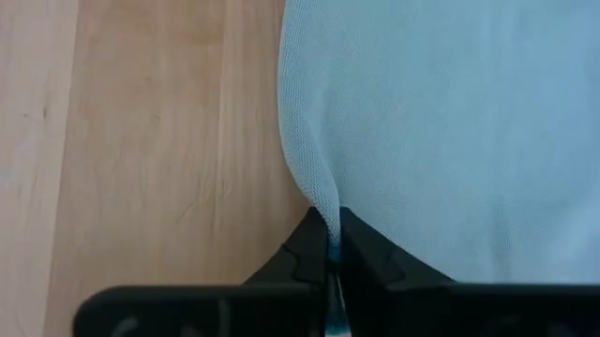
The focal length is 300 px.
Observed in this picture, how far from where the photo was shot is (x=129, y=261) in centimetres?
8.9

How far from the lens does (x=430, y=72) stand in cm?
11.7

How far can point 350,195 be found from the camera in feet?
0.36

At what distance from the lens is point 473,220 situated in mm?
116

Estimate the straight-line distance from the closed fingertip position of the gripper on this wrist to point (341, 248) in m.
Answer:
0.02

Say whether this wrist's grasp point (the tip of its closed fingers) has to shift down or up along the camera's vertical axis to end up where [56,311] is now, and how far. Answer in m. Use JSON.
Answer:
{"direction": "down", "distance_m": 0.020}

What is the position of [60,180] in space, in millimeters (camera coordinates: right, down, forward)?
(-69, 2, 86)

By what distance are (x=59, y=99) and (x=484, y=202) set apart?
14.8cm

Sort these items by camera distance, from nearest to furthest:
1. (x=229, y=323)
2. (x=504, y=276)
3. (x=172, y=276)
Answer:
(x=229, y=323) < (x=172, y=276) < (x=504, y=276)

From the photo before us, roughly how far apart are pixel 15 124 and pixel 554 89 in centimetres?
19.2

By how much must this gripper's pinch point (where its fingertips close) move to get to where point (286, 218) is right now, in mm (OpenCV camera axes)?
(-15, -3, -9)

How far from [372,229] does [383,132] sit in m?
0.04

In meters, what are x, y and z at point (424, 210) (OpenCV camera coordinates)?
(0.046, 0.014, 0.113)

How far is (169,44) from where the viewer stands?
0.311ft

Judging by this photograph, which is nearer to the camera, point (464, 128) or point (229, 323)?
point (229, 323)

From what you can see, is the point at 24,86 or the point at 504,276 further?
the point at 504,276

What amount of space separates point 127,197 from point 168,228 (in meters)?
0.01

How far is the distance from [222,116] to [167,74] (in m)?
0.02

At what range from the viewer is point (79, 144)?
0.09m

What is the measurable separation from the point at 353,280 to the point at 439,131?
0.230 ft

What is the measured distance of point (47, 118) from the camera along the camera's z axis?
86 mm

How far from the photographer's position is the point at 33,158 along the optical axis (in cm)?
8.4

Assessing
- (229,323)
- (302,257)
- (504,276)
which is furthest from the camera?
(504,276)

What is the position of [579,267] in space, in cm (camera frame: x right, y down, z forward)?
(11.2, 3.9, 12.1)

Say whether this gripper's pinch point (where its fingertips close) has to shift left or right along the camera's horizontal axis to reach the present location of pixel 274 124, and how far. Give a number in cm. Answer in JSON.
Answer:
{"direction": "left", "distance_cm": 2.0}

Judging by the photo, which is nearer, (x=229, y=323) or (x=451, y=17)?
(x=229, y=323)

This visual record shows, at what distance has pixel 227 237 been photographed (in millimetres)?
96
